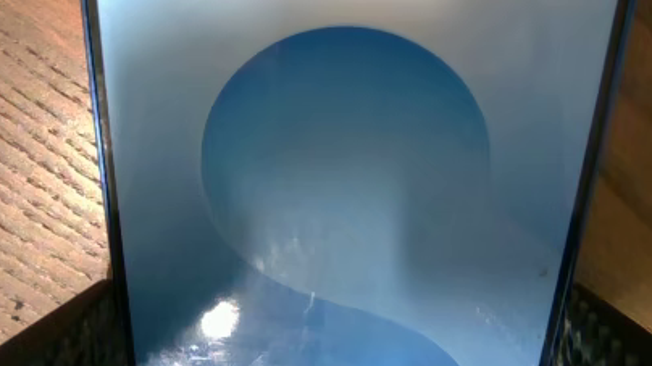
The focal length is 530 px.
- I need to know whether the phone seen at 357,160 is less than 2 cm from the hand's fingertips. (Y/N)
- N.
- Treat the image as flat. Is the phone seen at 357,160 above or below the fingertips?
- Above.
